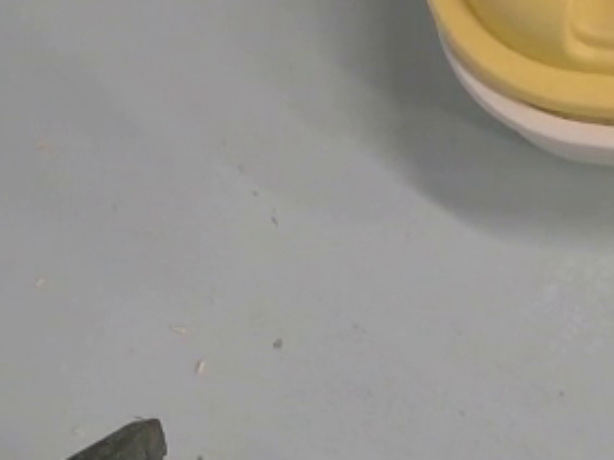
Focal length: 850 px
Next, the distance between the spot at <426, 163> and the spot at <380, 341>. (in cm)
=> About 8 cm, straight-line.
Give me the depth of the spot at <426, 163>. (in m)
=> About 0.38 m.
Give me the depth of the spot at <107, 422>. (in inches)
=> Around 15 in.
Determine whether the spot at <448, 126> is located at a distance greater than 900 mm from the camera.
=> no
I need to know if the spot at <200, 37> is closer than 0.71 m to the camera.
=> yes
